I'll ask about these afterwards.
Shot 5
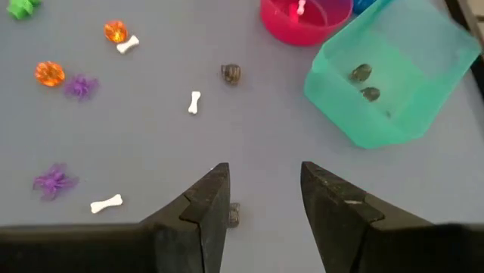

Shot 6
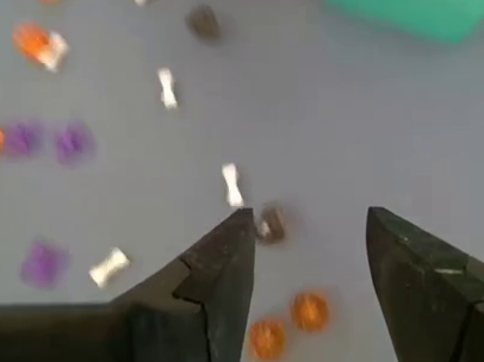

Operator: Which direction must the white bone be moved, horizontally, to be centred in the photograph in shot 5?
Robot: right
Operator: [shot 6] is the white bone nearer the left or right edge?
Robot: left
